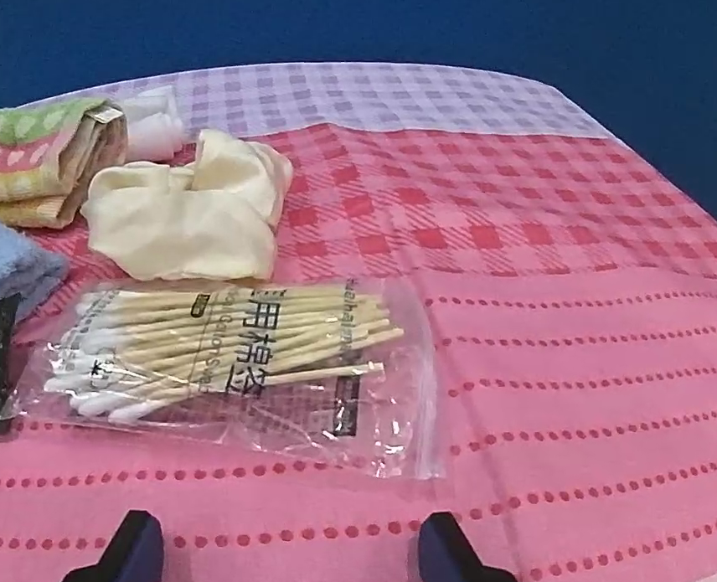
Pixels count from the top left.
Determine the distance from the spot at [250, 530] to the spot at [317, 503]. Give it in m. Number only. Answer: 0.018
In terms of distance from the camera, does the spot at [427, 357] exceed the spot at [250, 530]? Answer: yes
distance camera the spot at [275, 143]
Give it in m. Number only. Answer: 0.290
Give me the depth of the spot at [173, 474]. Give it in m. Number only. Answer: 0.122
